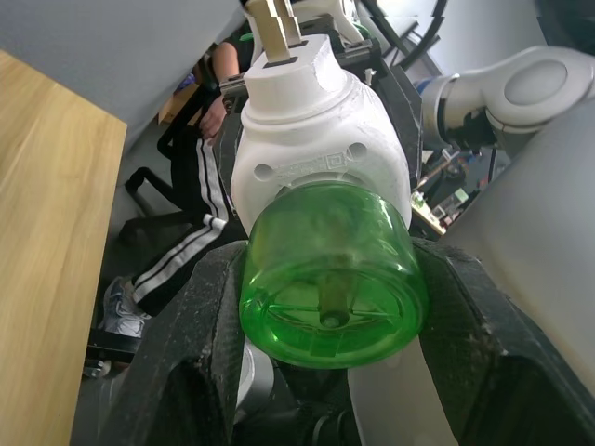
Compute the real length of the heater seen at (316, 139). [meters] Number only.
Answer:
0.093
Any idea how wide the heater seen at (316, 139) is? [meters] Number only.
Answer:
0.052
